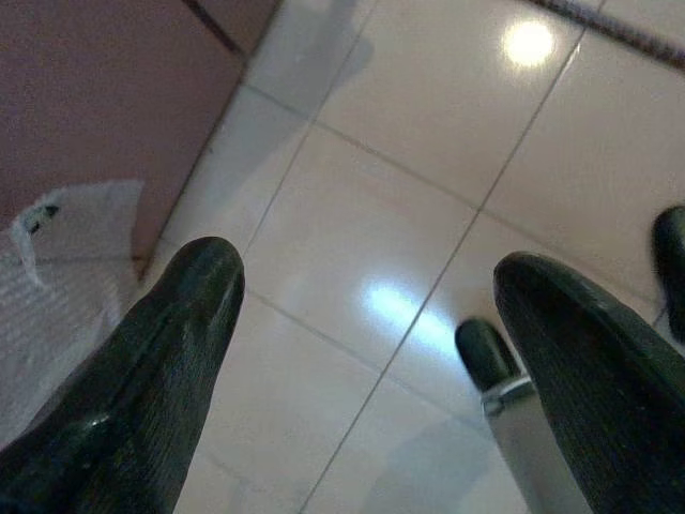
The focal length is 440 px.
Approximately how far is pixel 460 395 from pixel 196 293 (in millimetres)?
665

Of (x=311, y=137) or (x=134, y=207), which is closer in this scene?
(x=134, y=207)

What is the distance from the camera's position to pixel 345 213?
694 mm

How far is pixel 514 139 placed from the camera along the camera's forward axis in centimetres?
63.1

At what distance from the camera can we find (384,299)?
690 millimetres

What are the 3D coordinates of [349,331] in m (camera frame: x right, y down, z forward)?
(0.006, 0.122, 0.707)

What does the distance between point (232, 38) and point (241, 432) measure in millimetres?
643

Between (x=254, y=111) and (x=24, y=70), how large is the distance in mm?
366

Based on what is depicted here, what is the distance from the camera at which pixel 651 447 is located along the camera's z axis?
5.8cm

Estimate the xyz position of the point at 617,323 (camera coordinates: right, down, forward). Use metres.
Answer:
(0.044, 0.011, 0.070)

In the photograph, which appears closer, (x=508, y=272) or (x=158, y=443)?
(x=158, y=443)

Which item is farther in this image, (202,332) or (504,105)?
(504,105)

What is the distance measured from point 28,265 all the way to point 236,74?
406 mm

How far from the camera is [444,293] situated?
26.35 inches

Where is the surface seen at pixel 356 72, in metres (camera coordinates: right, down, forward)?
(0.017, -0.291, 0.674)

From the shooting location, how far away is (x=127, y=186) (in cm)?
56.8

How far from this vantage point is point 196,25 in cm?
53.5

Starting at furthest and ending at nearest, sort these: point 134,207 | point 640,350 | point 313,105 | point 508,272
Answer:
point 313,105 > point 134,207 > point 508,272 > point 640,350

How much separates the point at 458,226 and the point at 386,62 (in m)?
0.28

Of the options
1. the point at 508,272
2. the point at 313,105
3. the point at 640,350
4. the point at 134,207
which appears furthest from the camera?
the point at 313,105

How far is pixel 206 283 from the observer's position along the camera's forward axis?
8.2 centimetres

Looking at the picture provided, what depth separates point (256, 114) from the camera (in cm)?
71.3

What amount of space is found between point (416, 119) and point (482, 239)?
209mm
